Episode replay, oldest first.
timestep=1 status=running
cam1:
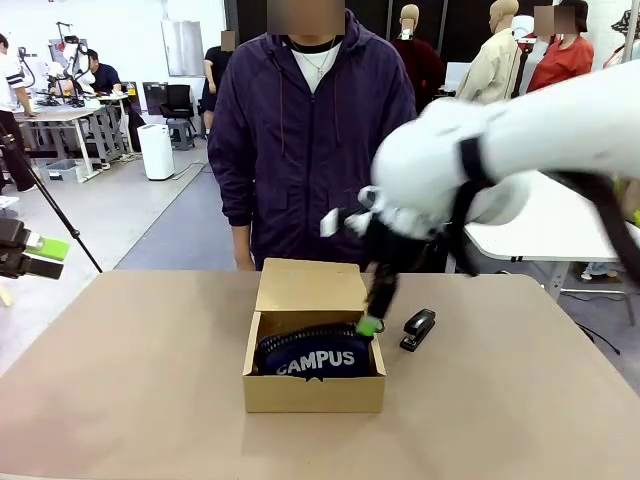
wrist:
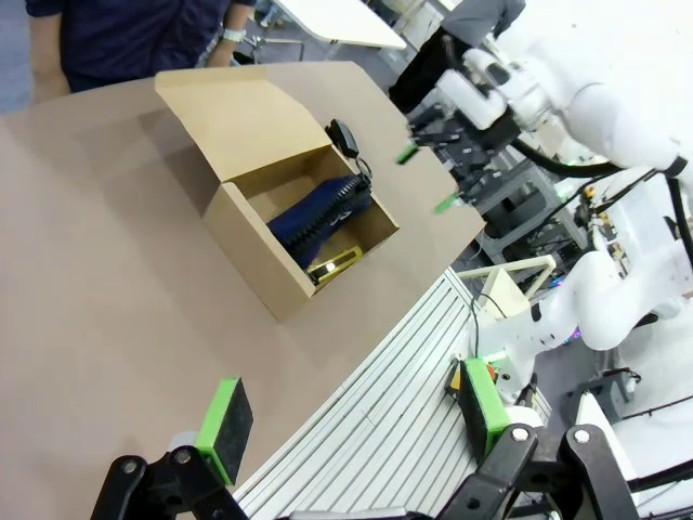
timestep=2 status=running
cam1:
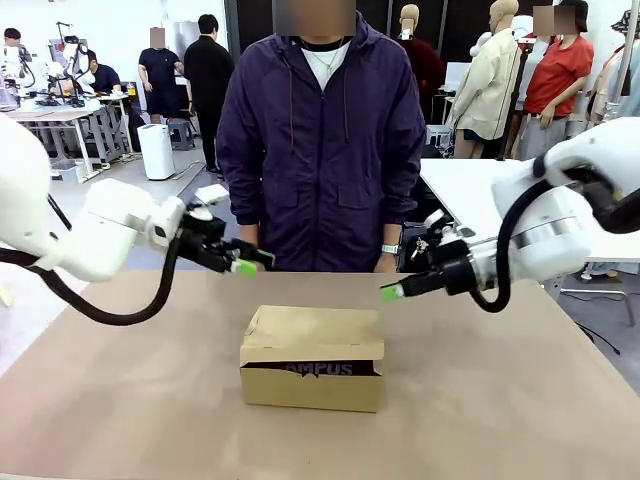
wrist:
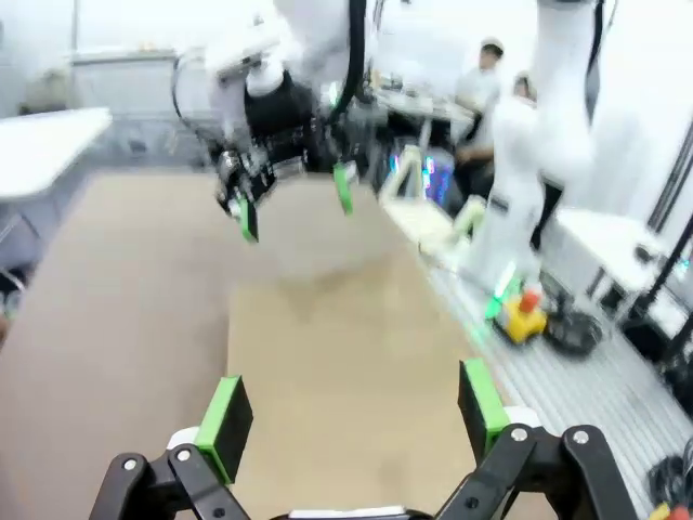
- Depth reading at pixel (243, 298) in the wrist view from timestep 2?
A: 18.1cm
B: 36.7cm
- B
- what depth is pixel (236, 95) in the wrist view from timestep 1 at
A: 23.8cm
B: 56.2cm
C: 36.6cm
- B
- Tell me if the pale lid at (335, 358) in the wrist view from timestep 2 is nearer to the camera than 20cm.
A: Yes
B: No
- B
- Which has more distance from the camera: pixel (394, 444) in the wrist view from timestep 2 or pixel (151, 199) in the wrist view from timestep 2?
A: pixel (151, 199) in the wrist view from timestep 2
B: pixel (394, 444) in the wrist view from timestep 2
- A
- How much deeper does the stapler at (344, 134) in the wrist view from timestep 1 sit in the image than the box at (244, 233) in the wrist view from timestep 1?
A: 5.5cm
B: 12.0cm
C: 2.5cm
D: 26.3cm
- D
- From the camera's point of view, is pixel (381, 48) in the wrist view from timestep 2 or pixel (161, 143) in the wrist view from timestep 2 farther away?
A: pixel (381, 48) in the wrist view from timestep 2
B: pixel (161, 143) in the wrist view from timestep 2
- B
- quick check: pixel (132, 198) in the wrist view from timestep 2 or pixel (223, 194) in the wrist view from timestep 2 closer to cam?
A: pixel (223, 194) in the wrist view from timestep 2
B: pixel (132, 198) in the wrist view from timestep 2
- A
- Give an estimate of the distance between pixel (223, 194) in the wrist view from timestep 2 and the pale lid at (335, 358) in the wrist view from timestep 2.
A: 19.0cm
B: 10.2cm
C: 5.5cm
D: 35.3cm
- A
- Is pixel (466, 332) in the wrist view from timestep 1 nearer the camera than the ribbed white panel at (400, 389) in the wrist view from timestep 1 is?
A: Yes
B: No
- B
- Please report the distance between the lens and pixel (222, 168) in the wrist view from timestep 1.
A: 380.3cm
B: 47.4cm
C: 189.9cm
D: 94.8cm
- B
